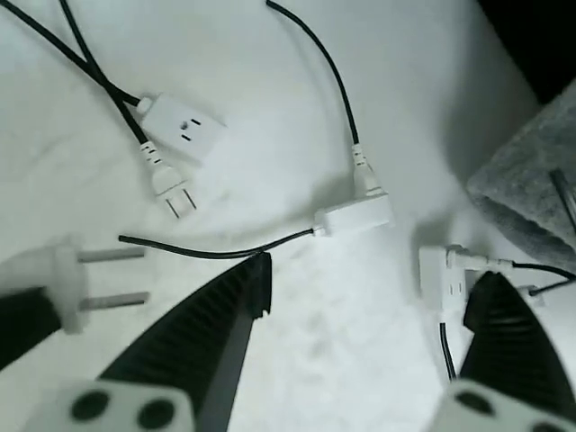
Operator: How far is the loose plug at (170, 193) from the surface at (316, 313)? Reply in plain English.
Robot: As the crow flies, the loose plug at (170, 193) to the surface at (316, 313) is 138 mm.
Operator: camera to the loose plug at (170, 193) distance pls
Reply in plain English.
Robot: From the lens, the loose plug at (170, 193) is about 261 mm away.
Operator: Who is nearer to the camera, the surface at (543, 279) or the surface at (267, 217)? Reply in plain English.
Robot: Of the surface at (267, 217) and the surface at (543, 279), the one nearer the lens is the surface at (267, 217).
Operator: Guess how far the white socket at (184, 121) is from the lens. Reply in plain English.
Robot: The white socket at (184, 121) sits 258 mm from the camera.
